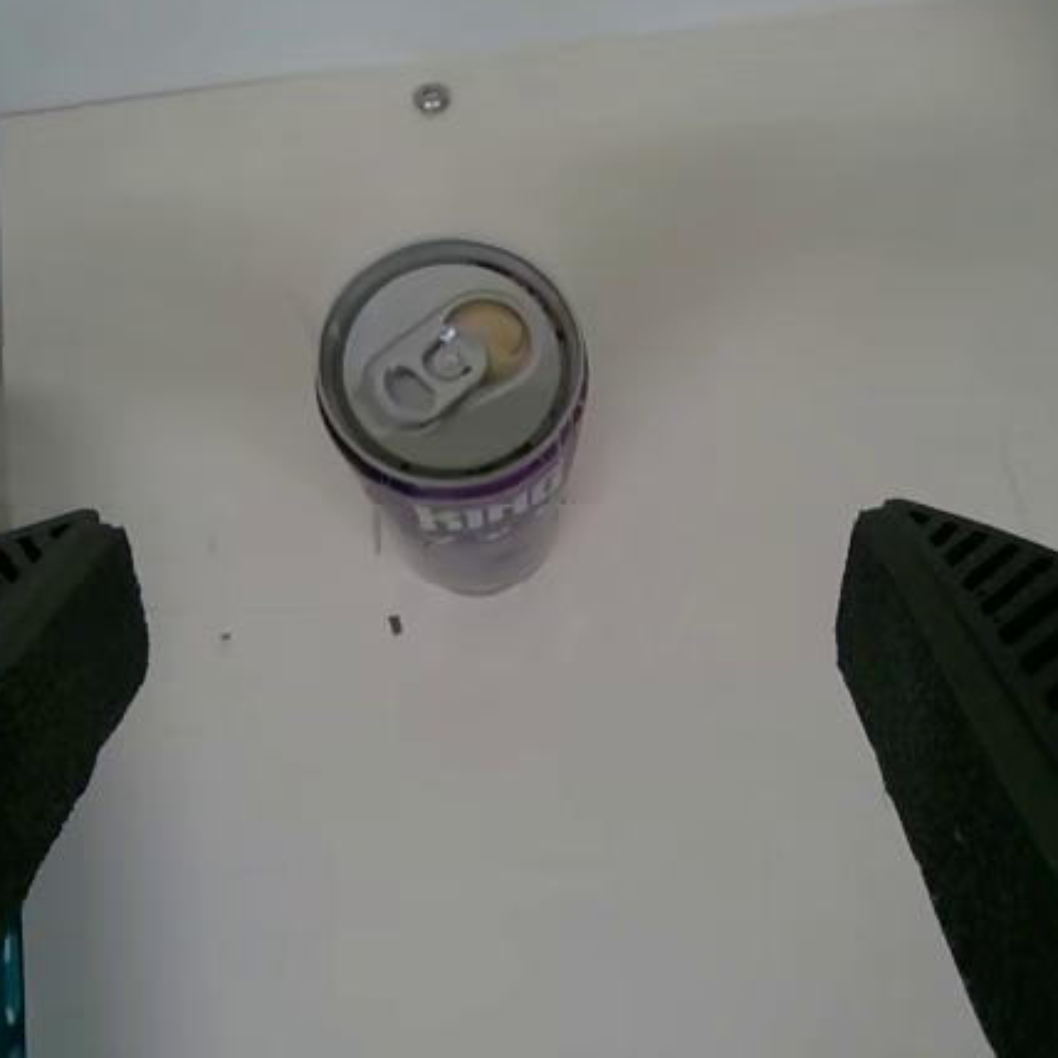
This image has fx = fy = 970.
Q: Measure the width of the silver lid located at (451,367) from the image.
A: 44 mm
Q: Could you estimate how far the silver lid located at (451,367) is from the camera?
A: 194 mm
